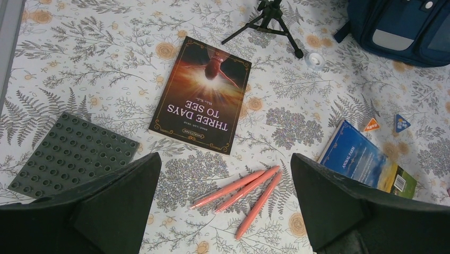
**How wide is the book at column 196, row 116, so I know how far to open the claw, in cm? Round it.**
14 cm.

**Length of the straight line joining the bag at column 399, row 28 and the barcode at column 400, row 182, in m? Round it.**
0.36 m.

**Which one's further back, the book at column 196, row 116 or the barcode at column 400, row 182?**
The barcode.

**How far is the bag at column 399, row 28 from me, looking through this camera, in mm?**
542 mm.

